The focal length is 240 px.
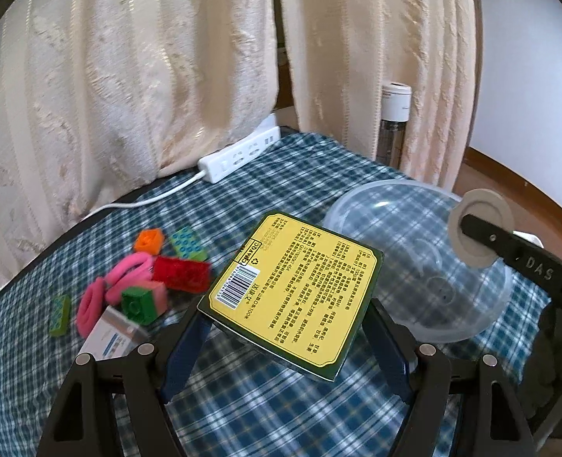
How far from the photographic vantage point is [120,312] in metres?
0.222

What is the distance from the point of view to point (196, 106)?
41.3cm

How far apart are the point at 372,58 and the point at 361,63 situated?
1.11 inches

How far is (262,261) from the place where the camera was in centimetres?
10.7

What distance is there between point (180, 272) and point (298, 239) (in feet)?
0.552

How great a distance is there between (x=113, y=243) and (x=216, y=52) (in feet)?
1.210

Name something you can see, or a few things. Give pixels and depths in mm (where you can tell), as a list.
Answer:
- clear plastic bowl (421, 259)
- small white carton (110, 333): 184 mm
- white power strip (242, 155): 428 mm
- yellow label (292, 290): 97 mm

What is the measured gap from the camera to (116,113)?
0.270m

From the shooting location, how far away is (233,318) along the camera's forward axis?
0.299 ft

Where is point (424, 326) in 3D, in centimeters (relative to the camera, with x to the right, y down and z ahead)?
(13.3, 9.1, 18.1)

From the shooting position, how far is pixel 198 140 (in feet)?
1.376

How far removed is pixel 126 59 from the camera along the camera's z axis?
0.237 meters

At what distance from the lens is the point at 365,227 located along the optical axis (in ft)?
0.937

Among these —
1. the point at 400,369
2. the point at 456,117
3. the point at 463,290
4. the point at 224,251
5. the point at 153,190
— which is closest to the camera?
the point at 400,369

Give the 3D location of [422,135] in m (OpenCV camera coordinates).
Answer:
(0.634, -0.427, 0.890)

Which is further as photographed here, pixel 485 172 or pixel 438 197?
pixel 485 172

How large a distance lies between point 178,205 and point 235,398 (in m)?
0.306

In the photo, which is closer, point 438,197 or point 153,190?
point 438,197
